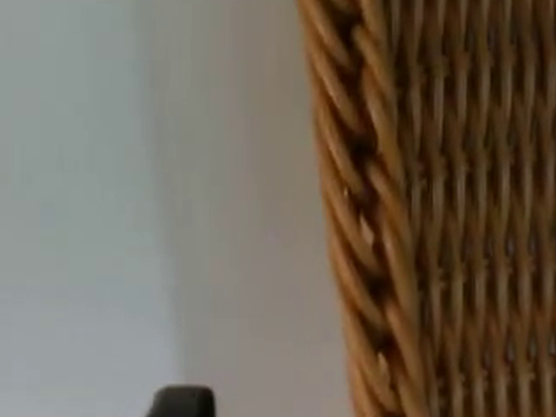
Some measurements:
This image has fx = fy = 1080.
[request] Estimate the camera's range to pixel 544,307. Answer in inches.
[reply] 10.1
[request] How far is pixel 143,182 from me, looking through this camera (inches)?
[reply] 9.8
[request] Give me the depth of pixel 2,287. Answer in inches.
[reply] 9.6
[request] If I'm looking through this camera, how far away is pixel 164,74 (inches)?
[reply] 9.9
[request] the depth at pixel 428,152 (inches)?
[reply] 9.8
